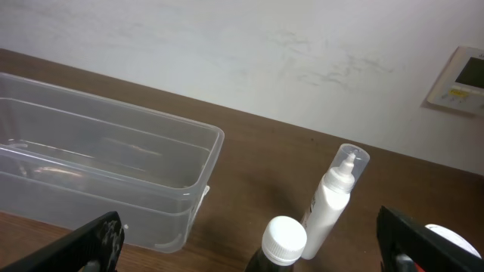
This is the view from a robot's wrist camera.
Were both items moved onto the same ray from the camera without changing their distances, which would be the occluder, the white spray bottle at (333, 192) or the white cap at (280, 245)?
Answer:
The white cap.
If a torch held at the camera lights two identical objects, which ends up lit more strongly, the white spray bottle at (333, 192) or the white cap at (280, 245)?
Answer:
The white cap.
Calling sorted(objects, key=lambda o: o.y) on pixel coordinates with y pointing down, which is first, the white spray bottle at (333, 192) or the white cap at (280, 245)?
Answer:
The white spray bottle.
